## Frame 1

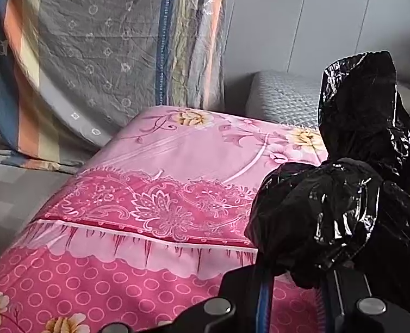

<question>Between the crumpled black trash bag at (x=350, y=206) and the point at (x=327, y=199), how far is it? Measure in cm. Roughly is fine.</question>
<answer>1</answer>
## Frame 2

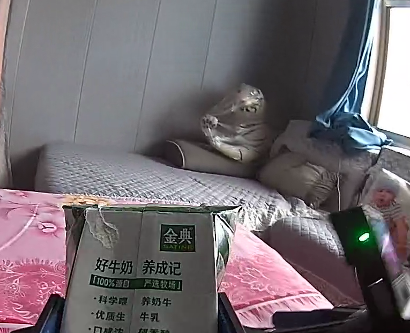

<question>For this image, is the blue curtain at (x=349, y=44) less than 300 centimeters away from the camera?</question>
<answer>Yes.</answer>
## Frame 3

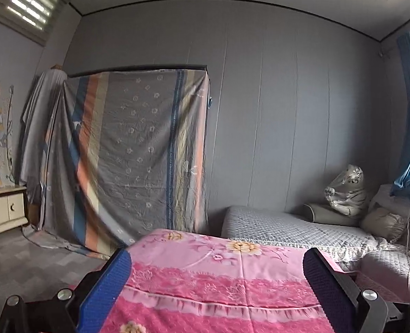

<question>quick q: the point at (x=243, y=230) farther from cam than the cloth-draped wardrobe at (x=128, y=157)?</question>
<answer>No.</answer>
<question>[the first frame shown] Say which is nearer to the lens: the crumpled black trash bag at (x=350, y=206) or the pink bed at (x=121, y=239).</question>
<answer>crumpled black trash bag</answer>
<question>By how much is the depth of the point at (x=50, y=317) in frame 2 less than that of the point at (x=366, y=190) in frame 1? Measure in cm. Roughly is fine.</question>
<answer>3</answer>
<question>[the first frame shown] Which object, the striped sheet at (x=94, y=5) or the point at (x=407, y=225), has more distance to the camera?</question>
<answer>striped sheet at (x=94, y=5)</answer>
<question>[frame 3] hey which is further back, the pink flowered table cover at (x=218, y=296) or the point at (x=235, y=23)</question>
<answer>point at (x=235, y=23)</answer>
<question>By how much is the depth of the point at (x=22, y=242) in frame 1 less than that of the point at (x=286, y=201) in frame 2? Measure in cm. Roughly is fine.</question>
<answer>146</answer>
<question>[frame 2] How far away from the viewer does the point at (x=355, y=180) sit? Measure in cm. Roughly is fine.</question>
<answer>178</answer>
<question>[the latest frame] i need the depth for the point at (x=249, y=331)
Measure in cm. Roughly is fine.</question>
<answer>30</answer>
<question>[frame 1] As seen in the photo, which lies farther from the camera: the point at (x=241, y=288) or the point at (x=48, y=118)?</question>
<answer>point at (x=48, y=118)</answer>
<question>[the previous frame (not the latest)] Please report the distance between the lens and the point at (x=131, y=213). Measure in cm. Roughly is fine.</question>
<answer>13</answer>
